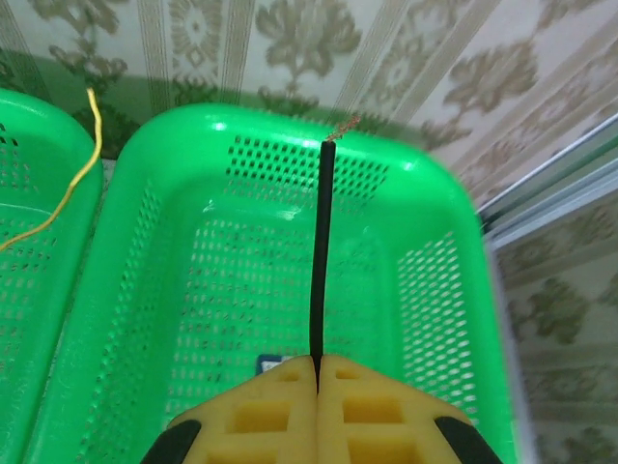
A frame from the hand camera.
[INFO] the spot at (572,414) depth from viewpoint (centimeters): 35.7
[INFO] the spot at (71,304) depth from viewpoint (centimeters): 19.9
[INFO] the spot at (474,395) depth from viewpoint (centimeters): 25.6
